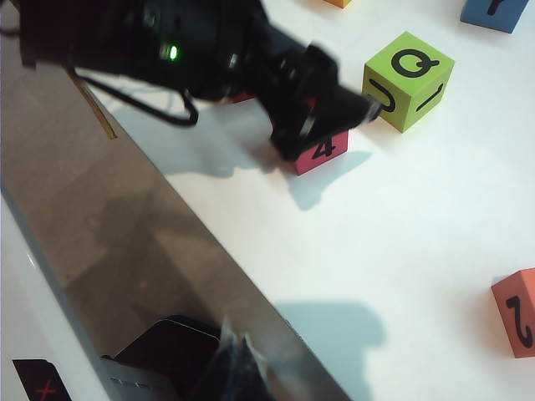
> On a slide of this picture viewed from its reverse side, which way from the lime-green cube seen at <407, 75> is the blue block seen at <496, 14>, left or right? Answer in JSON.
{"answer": "left"}
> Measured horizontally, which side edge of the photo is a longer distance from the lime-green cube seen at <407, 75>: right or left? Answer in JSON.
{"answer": "left"}
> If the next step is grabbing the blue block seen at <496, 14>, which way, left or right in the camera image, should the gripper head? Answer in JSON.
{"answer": "right"}
